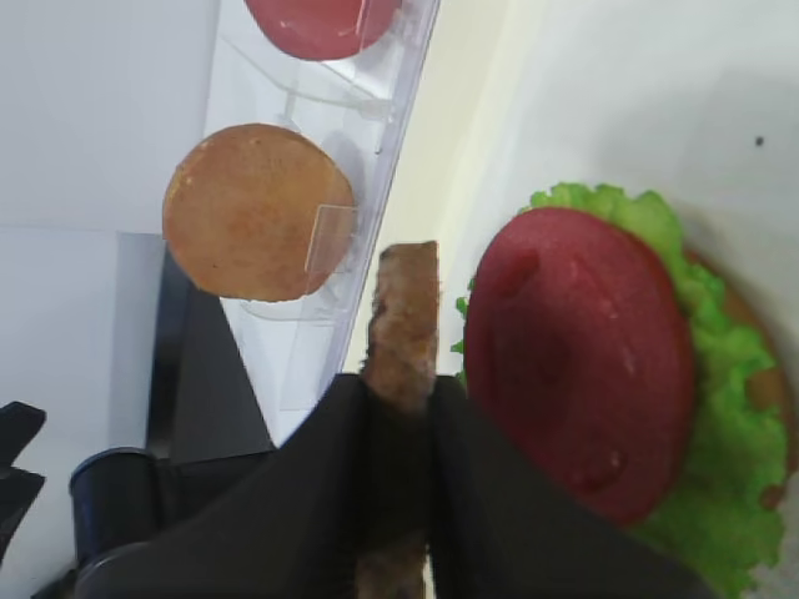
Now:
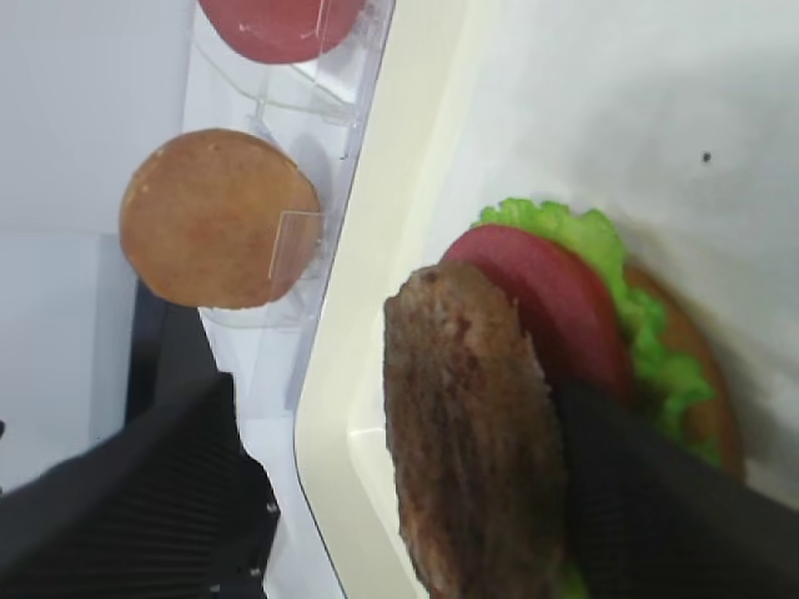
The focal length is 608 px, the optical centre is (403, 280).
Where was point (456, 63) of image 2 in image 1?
[498, 57]
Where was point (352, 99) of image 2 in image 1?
[386, 94]
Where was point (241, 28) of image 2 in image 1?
[282, 24]
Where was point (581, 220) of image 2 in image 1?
[637, 201]
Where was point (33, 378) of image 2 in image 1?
[51, 378]
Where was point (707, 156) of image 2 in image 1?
[760, 141]
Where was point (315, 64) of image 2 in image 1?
[352, 60]
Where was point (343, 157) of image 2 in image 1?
[378, 152]
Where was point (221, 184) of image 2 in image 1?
[261, 177]
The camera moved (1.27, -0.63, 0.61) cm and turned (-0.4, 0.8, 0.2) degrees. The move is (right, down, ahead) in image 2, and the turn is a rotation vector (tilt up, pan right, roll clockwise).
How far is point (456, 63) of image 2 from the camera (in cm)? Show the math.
In image 1: (498, 57)
Lens distortion: small
Corrected for the turn = (498, 57) rotated by (0.4, -0.8, -0.2) degrees = (489, 52)
Parallax in x = 489 - 456 = 33 px
Pixels from centre = 489 - 403 = 86 px
Depth = (focal length × move right - pixels from centre × move ahead) / parallax = (608 × 1.27 - 86 × 0.61) / 33 = (772.16 - 52.46) / 33 = 719.7 / 33 = 21.8 cm
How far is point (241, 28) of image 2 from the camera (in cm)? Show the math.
In image 1: (282, 24)
Lens distortion: small
Corrected for the turn = (282, 24) rotated by (0.4, -0.8, -0.2) degrees = (272, 19)
Parallax in x = 272 - 241 = 31 px
Pixels from centre = 272 - 403 = -131 px
Depth = (focal length × move right - pixels from centre × move ahead) / parallax = (608 × 1.27 - (-131) × 0.61) / 31 = (772.16 - (-79.91)) / 31 = 852.07 / 31 = 27.5 cm
